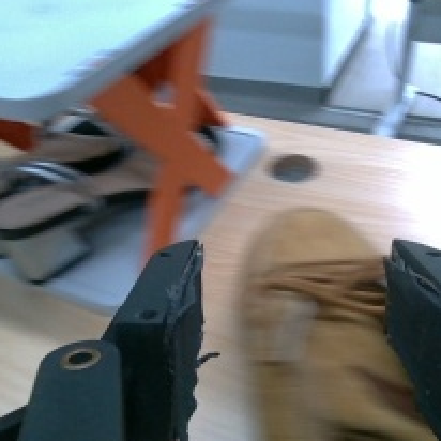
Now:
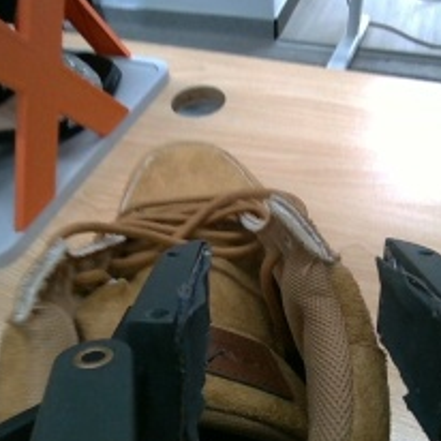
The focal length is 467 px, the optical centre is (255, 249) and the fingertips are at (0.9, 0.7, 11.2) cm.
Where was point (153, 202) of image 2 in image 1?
[293, 262]
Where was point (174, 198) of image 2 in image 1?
[311, 259]
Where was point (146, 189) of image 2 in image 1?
[282, 250]
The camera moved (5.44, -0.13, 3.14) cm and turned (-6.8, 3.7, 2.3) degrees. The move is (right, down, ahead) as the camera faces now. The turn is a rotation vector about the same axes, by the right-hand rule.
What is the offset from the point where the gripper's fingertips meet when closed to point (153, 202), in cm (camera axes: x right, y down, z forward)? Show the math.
Same point in image 1: (293, 262)
Lens distortion: small
Corrected for the turn = (293, 262) rotated by (6.8, -3.7, -2.3) degrees = (262, 206)
Shift in x = 262 - 153 = 109 px
Pixels from centre = 262 - 255 = 7 px
Depth = (focal length * move right - pixels from centre * move ahead) / shift = (467 * 5.44 - 7 * 3.14) / 109 = (2540.48 - 21.98) / 109 = 2518.5 / 109 = 23.1 cm
Right of the camera = (x - centre x) * depth / focal length = (153 - 255) * 23.1 / 467 = -5.0 cm
Down from the camera = (y - centre y) * depth / focal length = (202 - 249) * 23.1 / 467 = -2.3 cm
Offset = (right, down, depth) - fingertips = (-5.0, -2.3, 23.1) - (0.9, 0.7, 11.2) = (-5.9, -3.0, 11.9) cm
Would closing now pinch that exact spot? no
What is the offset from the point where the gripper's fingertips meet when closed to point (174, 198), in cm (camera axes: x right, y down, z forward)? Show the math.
Same point in image 1: (311, 259)
Lens distortion: small
Corrected for the turn = (311, 259) rotated by (6.8, -3.7, -2.3) degrees = (280, 202)
Shift in x = 280 - 174 = 106 px
Pixels from centre = 280 - 255 = 25 px
Depth = (focal length * move right - pixels from centre * move ahead) / shift = (467 * 5.44 - 25 * 3.14) / 106 = (2540.48 - 78.5) / 106 = 2461.98 / 106 = 23.2 cm
Right of the camera = (x - centre x) * depth / focal length = (174 - 255) * 23.2 / 467 = -4.0 cm
Down from the camera = (y - centre y) * depth / focal length = (198 - 249) * 23.2 / 467 = -2.5 cm
Offset = (right, down, depth) - fingertips = (-4.0, -2.5, 23.2) - (0.9, 0.7, 11.2) = (-4.9, -3.2, 12.0) cm
Would closing now pinch that exact spot? no
